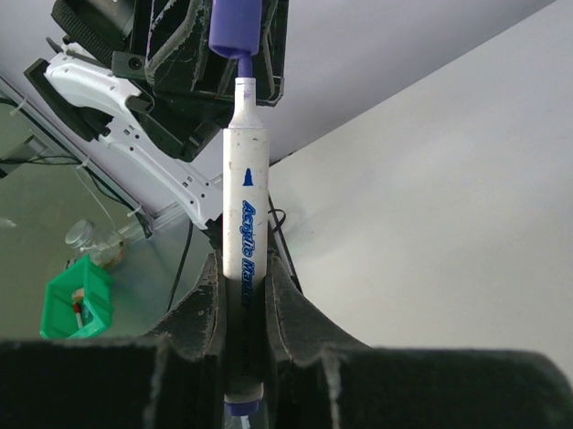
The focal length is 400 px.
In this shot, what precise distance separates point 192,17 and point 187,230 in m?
0.754

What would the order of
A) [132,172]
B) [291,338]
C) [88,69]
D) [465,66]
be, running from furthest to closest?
[132,172] → [465,66] → [88,69] → [291,338]

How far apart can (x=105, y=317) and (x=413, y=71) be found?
32.08 inches

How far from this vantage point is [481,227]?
1.791ft

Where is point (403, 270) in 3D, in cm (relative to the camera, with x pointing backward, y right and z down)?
(-55.6, 15.9, 7.7)

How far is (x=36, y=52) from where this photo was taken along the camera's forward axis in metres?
0.647

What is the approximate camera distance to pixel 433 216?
1.940 feet

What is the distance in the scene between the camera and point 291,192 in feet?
2.524

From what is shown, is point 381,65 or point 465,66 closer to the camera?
point 465,66

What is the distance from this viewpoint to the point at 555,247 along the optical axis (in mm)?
487

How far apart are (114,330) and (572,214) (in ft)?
2.494

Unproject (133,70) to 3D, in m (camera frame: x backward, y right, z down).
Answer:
(-0.172, -0.069, -0.065)

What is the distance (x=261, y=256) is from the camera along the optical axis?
115mm

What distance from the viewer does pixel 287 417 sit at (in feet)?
0.165

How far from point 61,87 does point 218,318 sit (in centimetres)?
43.8

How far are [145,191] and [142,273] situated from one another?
0.188 m

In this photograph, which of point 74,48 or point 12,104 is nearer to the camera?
point 74,48

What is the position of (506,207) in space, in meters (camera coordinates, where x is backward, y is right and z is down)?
(-0.548, 0.291, -0.009)

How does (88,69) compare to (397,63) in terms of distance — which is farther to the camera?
(397,63)

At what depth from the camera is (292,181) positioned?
2.589 feet

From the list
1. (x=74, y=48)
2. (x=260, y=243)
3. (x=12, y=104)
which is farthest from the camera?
(x=12, y=104)

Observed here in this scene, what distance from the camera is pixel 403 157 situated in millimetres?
692

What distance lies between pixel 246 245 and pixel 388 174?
60.4 centimetres
